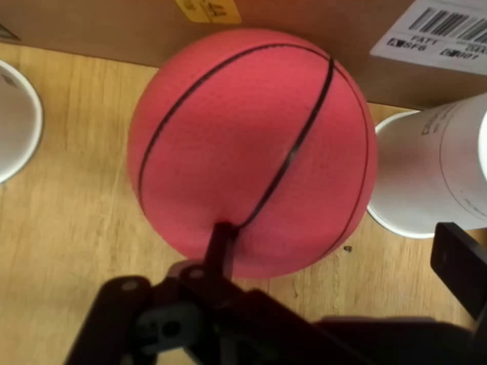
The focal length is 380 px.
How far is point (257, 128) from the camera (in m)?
0.139
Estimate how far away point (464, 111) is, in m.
0.166
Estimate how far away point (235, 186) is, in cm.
14.4
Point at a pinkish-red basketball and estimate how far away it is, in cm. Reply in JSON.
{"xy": [252, 145], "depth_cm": 14.0}
